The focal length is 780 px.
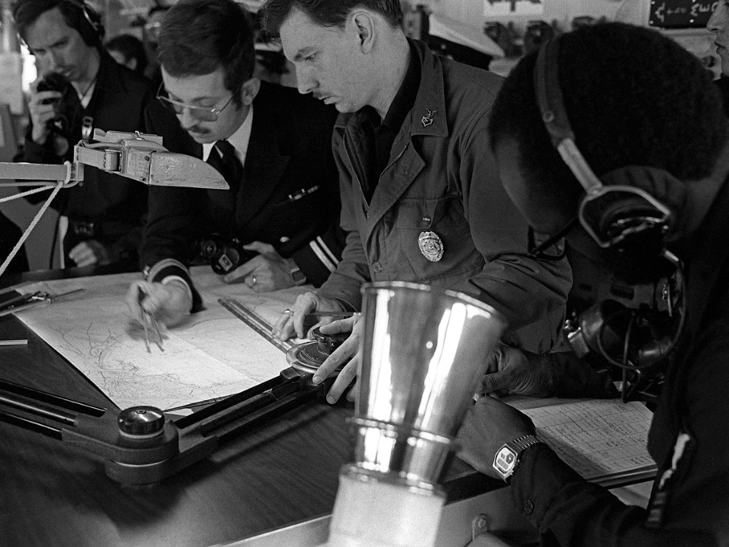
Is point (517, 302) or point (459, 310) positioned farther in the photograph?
point (517, 302)

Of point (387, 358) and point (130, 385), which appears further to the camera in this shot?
point (130, 385)

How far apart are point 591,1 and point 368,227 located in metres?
2.03

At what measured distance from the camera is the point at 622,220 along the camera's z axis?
0.85 m

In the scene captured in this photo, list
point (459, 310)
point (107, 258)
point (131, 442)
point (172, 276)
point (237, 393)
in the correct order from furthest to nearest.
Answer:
point (107, 258)
point (172, 276)
point (237, 393)
point (131, 442)
point (459, 310)

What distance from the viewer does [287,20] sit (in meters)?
1.78

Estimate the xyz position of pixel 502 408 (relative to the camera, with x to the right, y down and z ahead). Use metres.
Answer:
(0.23, 0.23, 1.32)

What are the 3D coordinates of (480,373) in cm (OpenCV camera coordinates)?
(12, 10, 82)

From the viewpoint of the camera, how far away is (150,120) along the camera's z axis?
2.54m

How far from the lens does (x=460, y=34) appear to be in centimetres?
336

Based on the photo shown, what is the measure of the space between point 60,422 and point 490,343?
84 centimetres

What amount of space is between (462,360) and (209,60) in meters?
1.65

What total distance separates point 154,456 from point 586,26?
0.85 meters

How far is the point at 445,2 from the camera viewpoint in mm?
3682

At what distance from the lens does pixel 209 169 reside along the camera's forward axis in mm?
1470

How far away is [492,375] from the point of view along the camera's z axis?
1553 millimetres

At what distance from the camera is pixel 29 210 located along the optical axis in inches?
139

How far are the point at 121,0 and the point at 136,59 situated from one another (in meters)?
0.94

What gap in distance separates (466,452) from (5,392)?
0.83 m

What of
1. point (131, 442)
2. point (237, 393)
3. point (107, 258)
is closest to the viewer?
point (131, 442)

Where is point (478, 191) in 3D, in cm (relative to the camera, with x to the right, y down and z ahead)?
(23, -17, 161)

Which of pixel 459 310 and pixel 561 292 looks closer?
pixel 459 310

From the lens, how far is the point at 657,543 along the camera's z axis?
37.2 inches
